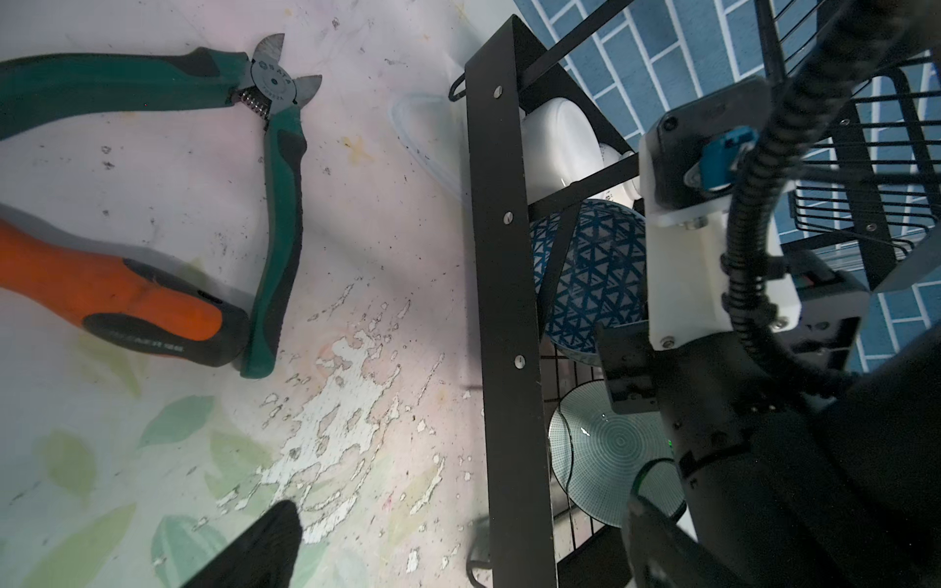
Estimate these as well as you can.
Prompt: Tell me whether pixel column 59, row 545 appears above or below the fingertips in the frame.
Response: Below

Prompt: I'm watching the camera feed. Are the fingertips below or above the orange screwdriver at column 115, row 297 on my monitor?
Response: Below

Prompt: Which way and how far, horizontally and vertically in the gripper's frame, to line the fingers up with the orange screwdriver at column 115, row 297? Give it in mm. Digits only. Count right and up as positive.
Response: [-120, 43]

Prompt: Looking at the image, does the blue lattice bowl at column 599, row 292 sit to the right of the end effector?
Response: Yep

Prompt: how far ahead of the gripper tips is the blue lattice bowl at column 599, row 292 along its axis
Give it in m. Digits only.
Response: 0.173

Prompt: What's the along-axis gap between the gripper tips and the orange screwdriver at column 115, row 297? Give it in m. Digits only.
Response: 0.048

